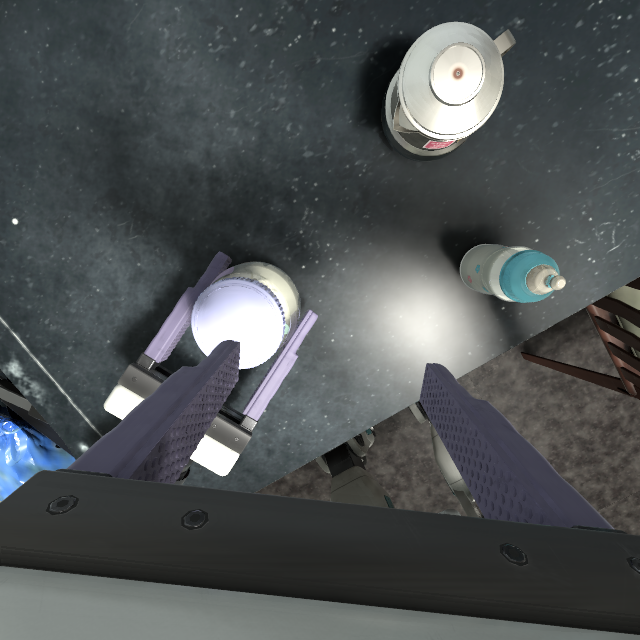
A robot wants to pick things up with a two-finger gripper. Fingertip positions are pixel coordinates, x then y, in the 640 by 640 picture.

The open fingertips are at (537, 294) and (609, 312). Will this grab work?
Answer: No

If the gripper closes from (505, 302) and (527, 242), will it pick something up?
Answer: No

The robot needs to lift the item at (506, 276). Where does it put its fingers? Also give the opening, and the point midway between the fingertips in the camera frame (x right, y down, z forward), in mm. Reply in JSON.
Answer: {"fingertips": [[522, 311], [544, 243]], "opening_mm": 55, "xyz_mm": [171, -33, 285]}

